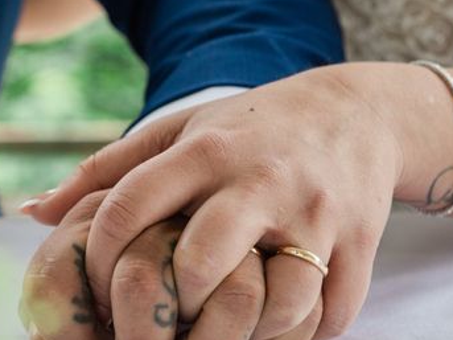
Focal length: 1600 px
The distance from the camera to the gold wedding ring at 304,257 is 24.7in.
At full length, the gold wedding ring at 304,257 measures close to 0.8in.
